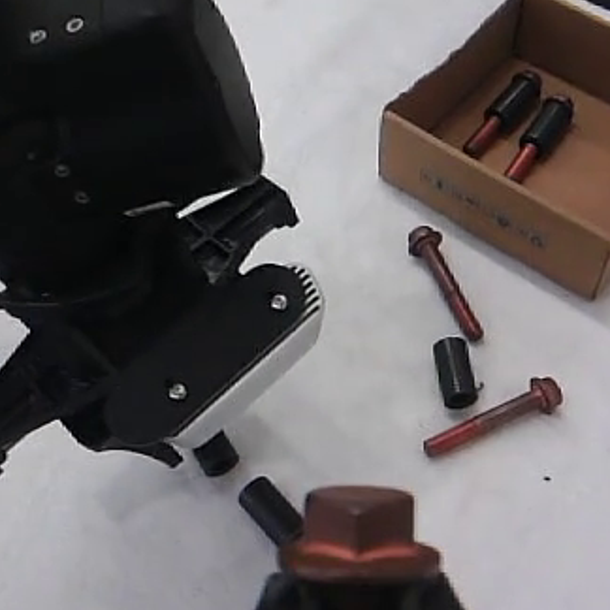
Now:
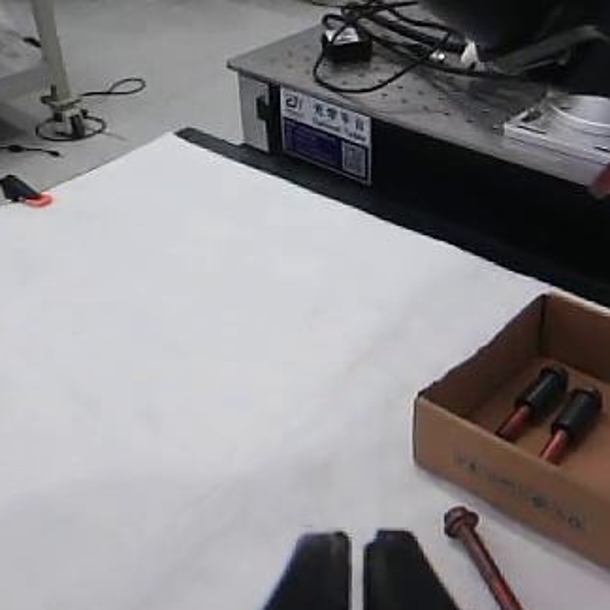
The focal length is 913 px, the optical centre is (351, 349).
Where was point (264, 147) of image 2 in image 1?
out of view
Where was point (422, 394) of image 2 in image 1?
[390, 107]
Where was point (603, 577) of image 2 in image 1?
[559, 294]
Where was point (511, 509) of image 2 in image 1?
[475, 227]
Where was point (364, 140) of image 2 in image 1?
out of view
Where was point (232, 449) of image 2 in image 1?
hidden
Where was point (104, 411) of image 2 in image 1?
hidden
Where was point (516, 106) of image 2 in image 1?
out of view
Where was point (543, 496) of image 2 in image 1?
[507, 216]
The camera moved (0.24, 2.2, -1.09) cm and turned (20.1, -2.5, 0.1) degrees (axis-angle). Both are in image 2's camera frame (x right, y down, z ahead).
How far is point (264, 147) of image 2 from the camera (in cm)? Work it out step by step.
Match in image 1: out of view, so can't triangulate
Depth ≈ 96.5 cm
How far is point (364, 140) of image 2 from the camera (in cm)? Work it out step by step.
Match in image 1: out of view, so can't triangulate
Depth ≈ 85.8 cm
